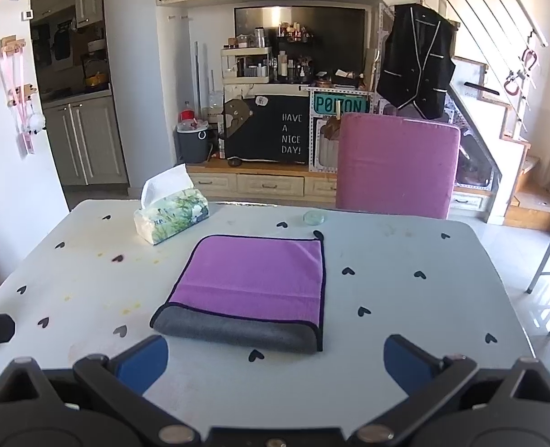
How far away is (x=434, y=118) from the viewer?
6.166 feet

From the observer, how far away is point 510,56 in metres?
1.598

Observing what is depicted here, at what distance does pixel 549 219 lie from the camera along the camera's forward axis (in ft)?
6.831

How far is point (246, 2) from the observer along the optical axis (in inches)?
83.09

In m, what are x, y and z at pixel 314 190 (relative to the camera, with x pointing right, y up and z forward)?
(0.275, 0.232, 2.367)

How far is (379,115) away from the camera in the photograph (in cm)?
185.1

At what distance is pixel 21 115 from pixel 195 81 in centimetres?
164.2

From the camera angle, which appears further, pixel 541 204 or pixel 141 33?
pixel 541 204

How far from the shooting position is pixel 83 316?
1.872 feet

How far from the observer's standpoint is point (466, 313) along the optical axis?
564mm

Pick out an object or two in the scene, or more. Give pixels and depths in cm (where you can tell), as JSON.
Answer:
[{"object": "grey bin", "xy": [193, 143], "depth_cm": 240.1}, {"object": "small clear dish", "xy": [311, 217]}, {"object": "grey underside", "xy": [234, 329], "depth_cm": 53.9}]

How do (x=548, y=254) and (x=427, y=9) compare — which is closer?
(x=548, y=254)

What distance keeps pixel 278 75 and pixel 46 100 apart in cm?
204.2

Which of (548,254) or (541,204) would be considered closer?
(548,254)

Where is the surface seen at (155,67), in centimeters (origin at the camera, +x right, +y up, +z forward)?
(-81.0, 108.5, 204.5)

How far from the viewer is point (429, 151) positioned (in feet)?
6.099

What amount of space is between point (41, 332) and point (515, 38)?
2.670 meters

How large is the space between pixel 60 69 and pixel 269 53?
6.893 feet
